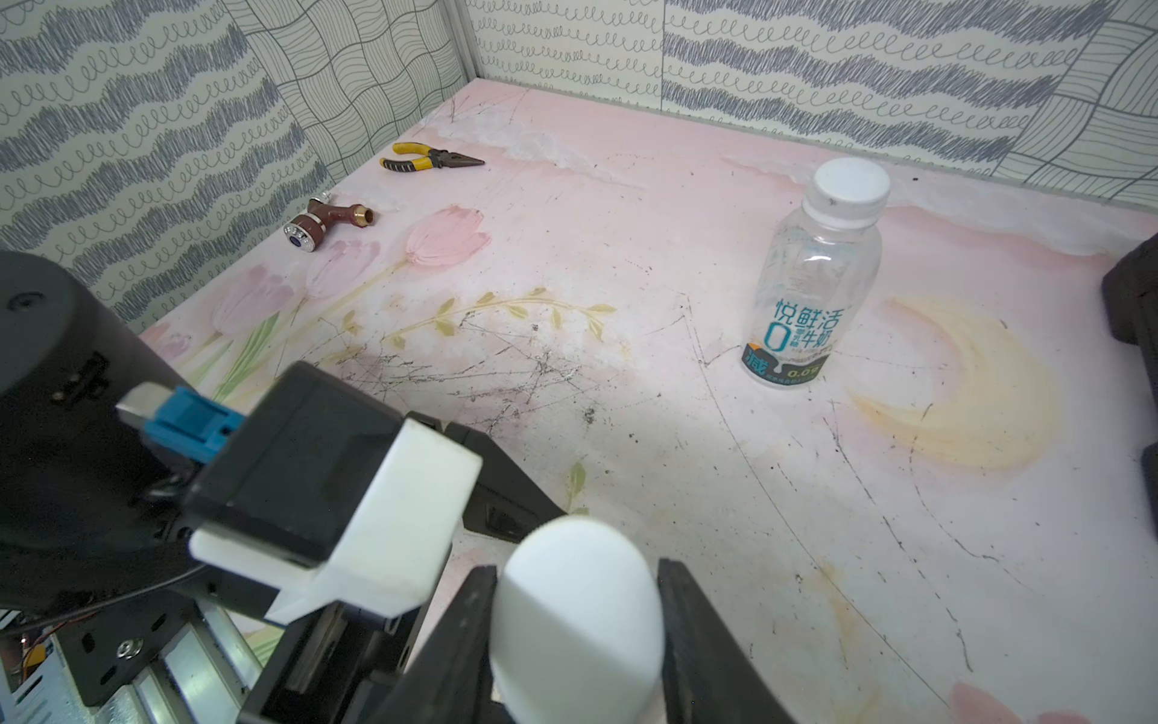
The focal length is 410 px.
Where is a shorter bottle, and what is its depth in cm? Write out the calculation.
Location: (815, 283)
Edges: (776, 385), (861, 159)
Span in pixels = √((861 − 776)² + (385 − 159)²) = 241 px
Physical span ≈ 15.6 cm
Distance from the camera = focal length × physical span ÷ span in pixels = 410 × 15.6 ÷ 241 = 26.5 cm
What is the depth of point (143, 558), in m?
0.146
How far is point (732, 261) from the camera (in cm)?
42.5
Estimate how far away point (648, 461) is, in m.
0.323
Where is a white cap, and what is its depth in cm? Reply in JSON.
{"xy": [577, 615], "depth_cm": 8.7}
